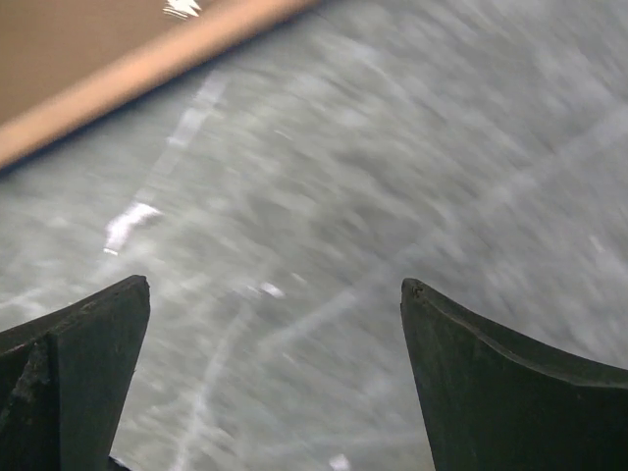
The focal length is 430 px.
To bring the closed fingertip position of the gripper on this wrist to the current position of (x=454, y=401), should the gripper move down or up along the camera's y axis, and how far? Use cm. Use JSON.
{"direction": "down", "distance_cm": 2.1}

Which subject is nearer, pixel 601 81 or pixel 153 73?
pixel 153 73

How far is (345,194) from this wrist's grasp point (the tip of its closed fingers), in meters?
0.090

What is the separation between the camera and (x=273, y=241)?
225mm

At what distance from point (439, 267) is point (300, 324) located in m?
0.079

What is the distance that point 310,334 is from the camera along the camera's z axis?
0.231 metres

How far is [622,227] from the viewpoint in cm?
23.0

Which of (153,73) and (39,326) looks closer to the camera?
(39,326)

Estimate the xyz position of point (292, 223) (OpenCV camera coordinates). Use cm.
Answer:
(-1.1, -0.7, 22.4)

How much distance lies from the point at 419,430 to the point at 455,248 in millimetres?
102

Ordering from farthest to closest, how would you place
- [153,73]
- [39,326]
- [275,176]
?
[275,176], [153,73], [39,326]

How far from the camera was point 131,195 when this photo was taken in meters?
0.220

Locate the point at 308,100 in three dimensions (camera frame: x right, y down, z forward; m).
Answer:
(-0.003, -0.069, 0.217)

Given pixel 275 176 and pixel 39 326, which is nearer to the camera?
pixel 39 326

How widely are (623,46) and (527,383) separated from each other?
0.225 metres

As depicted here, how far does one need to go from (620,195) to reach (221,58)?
218 millimetres

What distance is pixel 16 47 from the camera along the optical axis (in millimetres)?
201

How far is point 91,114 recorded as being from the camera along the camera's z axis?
19.7 centimetres

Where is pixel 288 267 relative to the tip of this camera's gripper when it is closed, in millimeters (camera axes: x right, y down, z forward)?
(1, -1, 78)

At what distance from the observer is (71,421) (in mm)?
93

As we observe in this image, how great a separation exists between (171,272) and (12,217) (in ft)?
0.300

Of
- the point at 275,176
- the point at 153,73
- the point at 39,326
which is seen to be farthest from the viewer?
the point at 275,176

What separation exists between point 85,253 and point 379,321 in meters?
0.162

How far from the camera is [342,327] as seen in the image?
0.231 meters

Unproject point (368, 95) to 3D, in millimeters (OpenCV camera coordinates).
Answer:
(27, -71, 218)

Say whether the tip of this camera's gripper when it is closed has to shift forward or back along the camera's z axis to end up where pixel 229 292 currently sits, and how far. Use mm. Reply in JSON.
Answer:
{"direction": "forward", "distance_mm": 78}

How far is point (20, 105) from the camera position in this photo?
8.00 inches
